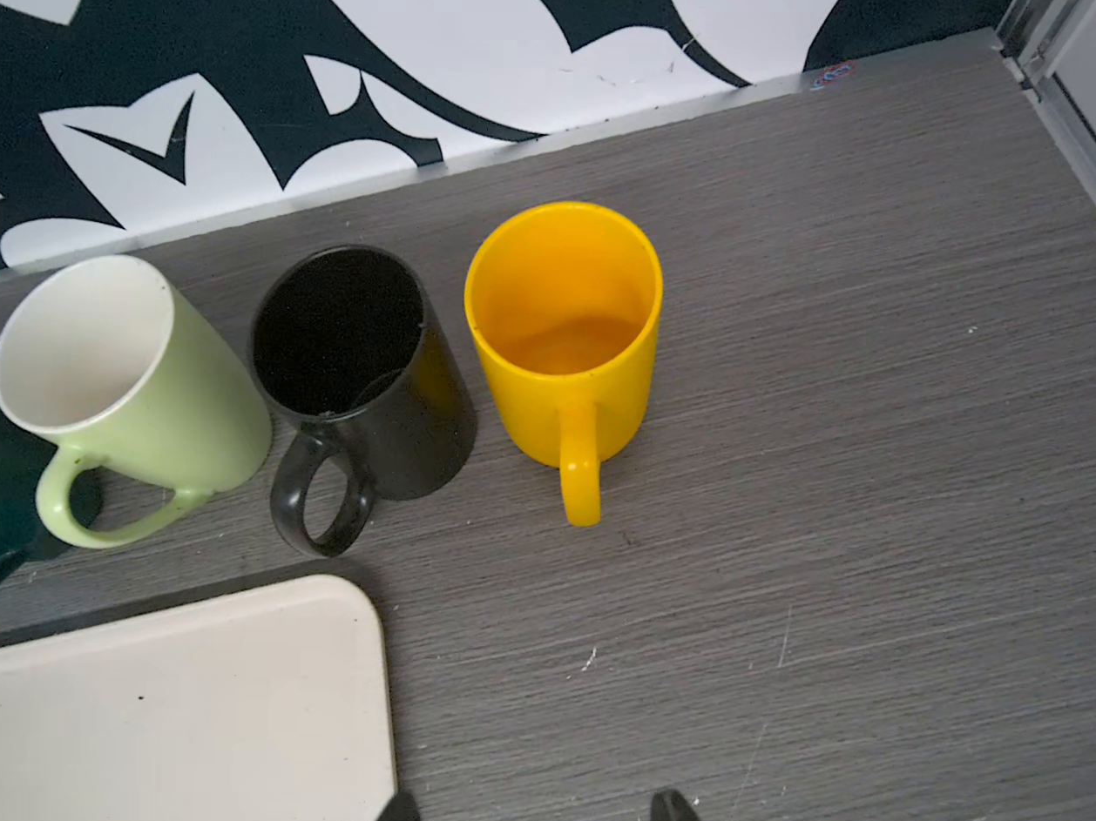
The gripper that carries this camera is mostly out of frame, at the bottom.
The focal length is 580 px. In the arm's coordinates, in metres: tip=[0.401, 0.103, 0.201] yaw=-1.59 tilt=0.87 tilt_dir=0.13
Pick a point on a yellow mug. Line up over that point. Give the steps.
Yellow mug: pixel (564, 273)
Where the gripper would land: (600, 768)
Error right in the image ≈ -0.003 m
Error up in the image ≈ 0.204 m
Image right, in the arm's axes = (cos(yaw), sin(yaw)) = (cos(-1.59), sin(-1.59)) = (-0.019, -1.000)
Image up, in the arm's axes = (-sin(yaw), cos(yaw)) = (1.000, -0.019)
Move = error right · image right + error up · image up = -0.003 · (-0.019, -1.000) + 0.204 · (1.000, -0.019) = (0.204, -0.001) m
Goal = tip + move = (0.401, 0.103) + (0.204, -0.001) = (0.605, 0.102) m
Length of the move = √(0.204² + (-0.001)²) = 0.204 m
Already lined up (within 0.02 m)? 0.204 ≥ 0.02, so no
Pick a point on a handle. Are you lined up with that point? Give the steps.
Handle: pixel (308, 451)
Where the gripper would land: (600, 768)
Error right in the image ≈ -0.112 m
Error up in the image ≈ 0.118 m
Image right, in the arm's axes = (cos(yaw), sin(yaw)) = (cos(-1.59), sin(-1.59)) = (-0.019, -1.000)
Image up, in the arm's axes = (-sin(yaw), cos(yaw)) = (1.000, -0.019)
Move = error right · image right + error up · image up = -0.112 · (-0.019, -1.000) + 0.118 · (1.000, -0.019) = (0.120, 0.110) m
Goal = tip + move = (0.401, 0.103) + (0.120, 0.110) = (0.521, 0.213) m
Length of the move = √(0.120² + 0.110²) = 0.163 m
Lined up (within 0.02 m)? 0.163 ≥ 0.02, so no
